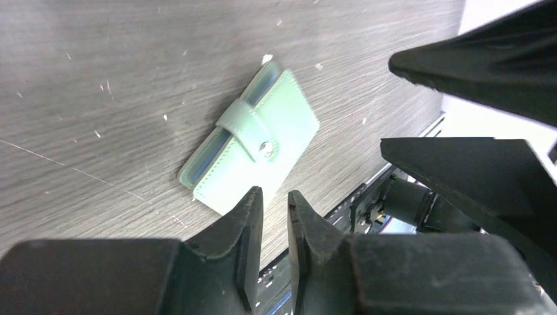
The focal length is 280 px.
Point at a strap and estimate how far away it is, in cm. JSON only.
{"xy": [240, 121], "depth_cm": 17.4}
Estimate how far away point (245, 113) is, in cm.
17.6
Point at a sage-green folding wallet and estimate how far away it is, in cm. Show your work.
Location: (246, 157)
Opposite edges: (209, 206), (299, 86)
Span in the image = √((299 − 209)² + (206 − 86)²) = 150 px
Physical span ≈ 10.3 cm
Distance = focal length × physical span / span in the image = 280 × 10.3 / 150 = 19.2 cm
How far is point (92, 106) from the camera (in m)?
0.13
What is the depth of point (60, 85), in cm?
11.8
